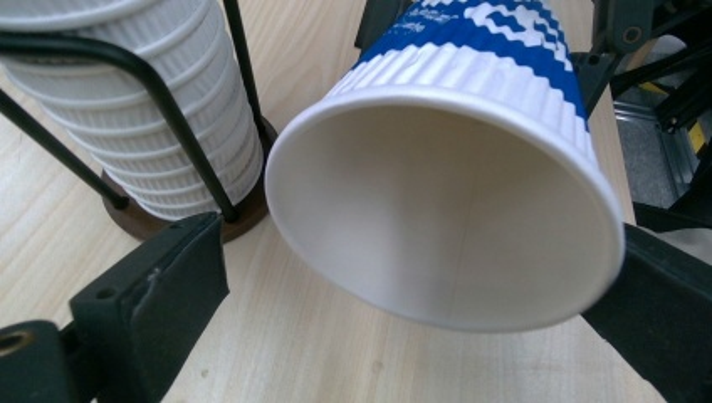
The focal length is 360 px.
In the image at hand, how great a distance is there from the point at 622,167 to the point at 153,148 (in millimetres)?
301

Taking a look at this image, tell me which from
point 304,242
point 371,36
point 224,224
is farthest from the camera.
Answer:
point 224,224

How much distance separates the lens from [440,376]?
182 millimetres

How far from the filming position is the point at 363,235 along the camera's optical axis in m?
0.109

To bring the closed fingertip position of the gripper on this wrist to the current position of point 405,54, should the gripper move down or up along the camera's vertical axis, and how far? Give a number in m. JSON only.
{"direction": "up", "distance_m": 0.036}

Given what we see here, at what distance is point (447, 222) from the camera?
0.109 meters

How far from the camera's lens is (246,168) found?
199mm

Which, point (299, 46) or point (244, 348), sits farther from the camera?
point (299, 46)

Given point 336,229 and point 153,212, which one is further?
point 153,212

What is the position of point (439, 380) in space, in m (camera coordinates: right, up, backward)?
(0.042, -0.090, -0.181)

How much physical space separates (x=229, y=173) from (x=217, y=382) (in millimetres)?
102

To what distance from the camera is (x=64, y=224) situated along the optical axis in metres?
0.209

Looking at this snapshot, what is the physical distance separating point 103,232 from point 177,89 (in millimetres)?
125

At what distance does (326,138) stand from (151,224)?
15.8 centimetres

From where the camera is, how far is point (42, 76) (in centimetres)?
11.3

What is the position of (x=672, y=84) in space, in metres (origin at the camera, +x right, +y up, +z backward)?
(1.102, 0.401, -1.250)

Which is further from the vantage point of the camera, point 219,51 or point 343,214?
point 219,51

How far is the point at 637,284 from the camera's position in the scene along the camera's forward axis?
0.066 metres

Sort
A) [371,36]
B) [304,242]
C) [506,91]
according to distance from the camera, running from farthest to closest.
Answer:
[371,36] → [304,242] → [506,91]

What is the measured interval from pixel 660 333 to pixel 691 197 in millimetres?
524

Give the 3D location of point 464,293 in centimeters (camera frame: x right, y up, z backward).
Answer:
(3.1, -2.6, -10.2)

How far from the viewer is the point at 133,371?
60 mm

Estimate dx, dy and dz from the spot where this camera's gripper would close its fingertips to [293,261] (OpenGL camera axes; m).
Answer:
(-0.046, -0.028, -0.095)

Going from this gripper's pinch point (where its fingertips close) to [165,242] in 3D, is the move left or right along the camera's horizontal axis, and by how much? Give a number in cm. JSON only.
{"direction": "left", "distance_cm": 5.0}

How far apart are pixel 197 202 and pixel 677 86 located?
5.326 feet

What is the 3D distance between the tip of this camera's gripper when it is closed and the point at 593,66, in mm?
86

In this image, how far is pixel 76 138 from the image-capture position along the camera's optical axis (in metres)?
0.148
